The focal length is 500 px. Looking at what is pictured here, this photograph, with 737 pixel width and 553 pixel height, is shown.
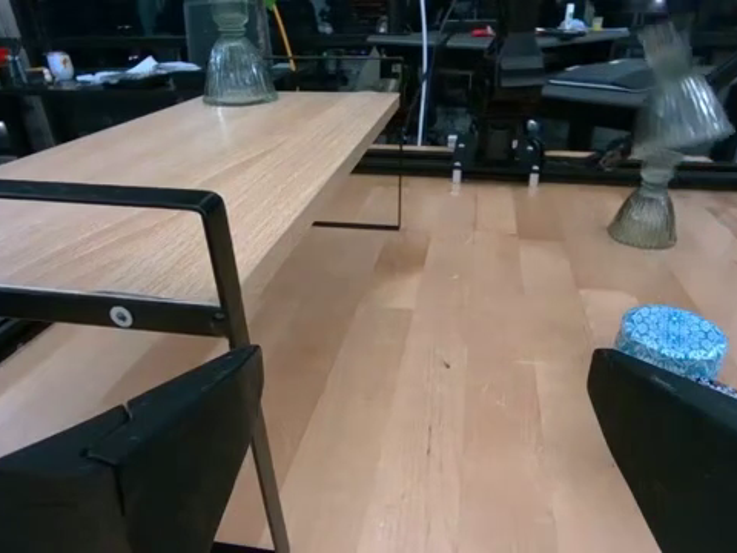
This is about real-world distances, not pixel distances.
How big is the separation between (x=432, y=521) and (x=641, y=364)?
194 mm

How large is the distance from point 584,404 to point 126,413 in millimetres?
313

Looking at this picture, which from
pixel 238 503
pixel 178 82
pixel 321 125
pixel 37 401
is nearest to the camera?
pixel 238 503

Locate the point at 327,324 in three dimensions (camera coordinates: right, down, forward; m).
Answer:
(-0.033, 0.040, 0.410)

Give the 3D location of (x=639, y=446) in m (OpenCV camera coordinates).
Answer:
(0.049, 0.031, 0.088)

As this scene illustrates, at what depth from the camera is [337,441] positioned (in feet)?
0.983

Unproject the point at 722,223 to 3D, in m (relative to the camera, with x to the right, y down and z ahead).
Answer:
(0.427, -0.064, 0.587)

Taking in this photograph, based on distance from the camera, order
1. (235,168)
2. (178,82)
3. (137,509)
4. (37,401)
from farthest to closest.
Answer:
(178,82), (37,401), (235,168), (137,509)

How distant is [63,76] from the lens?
2.308m

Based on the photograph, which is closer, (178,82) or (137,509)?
(137,509)

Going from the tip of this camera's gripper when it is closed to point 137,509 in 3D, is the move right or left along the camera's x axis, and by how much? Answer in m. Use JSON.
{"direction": "left", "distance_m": 0.042}

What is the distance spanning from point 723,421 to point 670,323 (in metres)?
0.306

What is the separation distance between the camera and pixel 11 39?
2.291m

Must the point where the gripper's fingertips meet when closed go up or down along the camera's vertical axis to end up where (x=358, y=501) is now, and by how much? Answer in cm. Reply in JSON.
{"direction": "down", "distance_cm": 10.0}

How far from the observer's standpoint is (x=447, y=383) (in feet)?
1.129

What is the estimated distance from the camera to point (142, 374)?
0.359 m

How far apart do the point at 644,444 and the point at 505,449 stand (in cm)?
22.0

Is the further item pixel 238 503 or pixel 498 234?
pixel 498 234

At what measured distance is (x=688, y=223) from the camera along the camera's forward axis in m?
0.589

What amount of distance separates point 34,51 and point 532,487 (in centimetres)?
297.5

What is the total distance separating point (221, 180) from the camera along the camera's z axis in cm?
26.8

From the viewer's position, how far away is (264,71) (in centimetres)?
48.1

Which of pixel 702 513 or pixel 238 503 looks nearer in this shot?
pixel 702 513

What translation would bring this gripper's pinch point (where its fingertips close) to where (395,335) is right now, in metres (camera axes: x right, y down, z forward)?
(0.009, 0.027, 0.286)

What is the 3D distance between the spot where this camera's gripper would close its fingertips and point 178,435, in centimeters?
5.4

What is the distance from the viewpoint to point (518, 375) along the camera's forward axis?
34.9cm

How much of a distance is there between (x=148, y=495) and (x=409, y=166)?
0.724 metres
